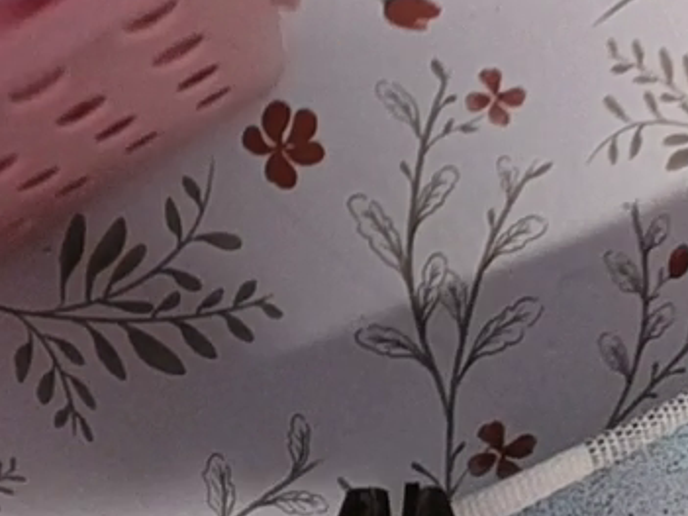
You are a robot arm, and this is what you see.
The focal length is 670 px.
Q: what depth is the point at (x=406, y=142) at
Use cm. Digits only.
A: 13.6
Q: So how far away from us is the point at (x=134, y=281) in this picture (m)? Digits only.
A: 0.135
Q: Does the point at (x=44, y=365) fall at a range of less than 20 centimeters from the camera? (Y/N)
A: Y
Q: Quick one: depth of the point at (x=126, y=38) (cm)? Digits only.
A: 6.8
